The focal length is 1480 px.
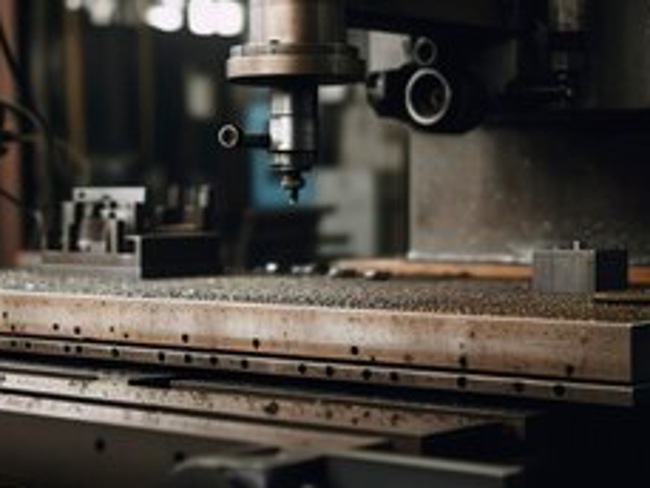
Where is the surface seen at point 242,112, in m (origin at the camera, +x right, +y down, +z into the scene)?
(-0.45, -0.72, 8.08)

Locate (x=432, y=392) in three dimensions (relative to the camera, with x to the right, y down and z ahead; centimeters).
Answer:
(7, 10, 103)

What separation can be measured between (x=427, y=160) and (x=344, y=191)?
5.35 m

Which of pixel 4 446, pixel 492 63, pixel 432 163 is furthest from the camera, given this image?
pixel 432 163

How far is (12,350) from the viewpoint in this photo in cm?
128

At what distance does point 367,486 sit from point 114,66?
5.35m

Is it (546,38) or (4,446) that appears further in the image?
(546,38)

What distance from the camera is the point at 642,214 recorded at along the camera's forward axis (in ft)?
5.64

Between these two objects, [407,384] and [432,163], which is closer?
[407,384]

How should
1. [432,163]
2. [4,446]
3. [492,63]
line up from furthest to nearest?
[432,163] → [492,63] → [4,446]

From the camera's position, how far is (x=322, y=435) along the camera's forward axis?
33.4 inches

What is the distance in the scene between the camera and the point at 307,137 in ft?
4.19

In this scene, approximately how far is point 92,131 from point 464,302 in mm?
4932

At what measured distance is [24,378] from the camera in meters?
1.10

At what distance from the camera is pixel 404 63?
1632 mm

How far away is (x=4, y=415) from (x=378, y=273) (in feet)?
2.59

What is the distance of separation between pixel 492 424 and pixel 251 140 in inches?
19.3

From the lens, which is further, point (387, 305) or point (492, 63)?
point (492, 63)

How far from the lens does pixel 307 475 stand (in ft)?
2.56

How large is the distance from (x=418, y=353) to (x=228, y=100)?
20.9 ft

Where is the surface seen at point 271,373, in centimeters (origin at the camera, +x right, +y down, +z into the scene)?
(-4, 10, 110)

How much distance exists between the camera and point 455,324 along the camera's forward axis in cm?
100

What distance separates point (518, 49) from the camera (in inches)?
62.1
